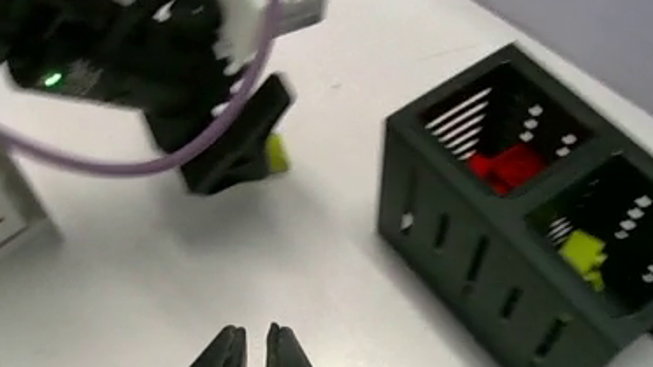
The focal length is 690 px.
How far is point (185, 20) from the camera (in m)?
0.408
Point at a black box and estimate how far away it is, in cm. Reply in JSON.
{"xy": [483, 237], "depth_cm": 39.8}
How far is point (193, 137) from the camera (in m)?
0.449
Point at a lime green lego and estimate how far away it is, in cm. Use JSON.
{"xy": [585, 248], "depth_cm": 42.1}
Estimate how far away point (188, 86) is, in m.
0.420
